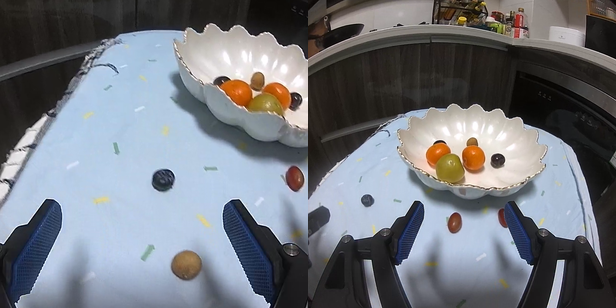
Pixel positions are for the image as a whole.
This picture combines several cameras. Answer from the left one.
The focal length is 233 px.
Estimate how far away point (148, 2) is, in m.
0.547
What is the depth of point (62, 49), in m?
0.538
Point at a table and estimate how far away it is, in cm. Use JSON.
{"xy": [106, 128], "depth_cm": 27.2}
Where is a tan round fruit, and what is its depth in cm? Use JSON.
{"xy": [185, 264], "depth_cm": 15.0}
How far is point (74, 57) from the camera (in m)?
0.564
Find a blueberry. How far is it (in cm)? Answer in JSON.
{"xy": [163, 179], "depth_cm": 21.3}
